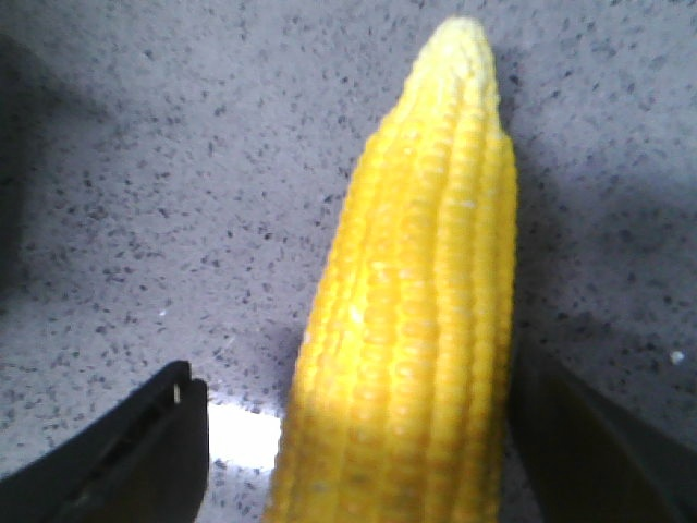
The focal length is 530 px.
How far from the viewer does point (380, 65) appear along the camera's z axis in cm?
17.7

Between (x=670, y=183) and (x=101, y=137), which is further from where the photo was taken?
(x=101, y=137)

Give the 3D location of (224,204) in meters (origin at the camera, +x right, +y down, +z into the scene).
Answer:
(-0.040, -0.015, 0.178)

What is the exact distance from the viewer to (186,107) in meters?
0.189

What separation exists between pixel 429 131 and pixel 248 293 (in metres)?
0.078

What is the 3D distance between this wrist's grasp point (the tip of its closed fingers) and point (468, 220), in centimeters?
4.6

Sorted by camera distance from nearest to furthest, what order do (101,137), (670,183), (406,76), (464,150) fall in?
1. (464,150)
2. (670,183)
3. (406,76)
4. (101,137)

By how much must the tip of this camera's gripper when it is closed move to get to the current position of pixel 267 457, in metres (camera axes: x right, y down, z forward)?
(-0.026, 0.029, 0.041)

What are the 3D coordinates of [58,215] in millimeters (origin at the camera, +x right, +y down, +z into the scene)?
(-101, -12, 191)

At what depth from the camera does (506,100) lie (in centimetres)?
16.5

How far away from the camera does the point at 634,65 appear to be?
15.9cm

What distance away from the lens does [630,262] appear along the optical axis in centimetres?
14.7

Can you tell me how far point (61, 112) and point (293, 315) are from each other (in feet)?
0.392

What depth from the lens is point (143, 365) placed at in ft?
0.563

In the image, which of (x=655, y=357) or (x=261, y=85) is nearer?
(x=655, y=357)

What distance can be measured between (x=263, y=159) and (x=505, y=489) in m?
0.122

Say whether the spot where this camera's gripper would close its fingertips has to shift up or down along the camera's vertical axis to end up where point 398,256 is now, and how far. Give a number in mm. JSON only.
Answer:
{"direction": "up", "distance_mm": 30}

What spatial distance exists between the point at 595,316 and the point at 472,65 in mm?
74

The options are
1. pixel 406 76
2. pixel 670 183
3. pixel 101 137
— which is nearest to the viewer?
pixel 670 183

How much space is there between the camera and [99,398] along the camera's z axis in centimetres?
17.3

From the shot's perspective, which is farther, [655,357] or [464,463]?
[655,357]

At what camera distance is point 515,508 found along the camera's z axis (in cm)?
14.0

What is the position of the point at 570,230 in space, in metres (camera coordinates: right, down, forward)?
(0.063, -0.005, 0.152)

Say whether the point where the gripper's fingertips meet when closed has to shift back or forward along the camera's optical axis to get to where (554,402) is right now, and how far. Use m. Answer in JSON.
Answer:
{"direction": "back", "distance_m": 0.023}

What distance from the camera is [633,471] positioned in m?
0.071

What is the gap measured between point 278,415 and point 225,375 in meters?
0.021
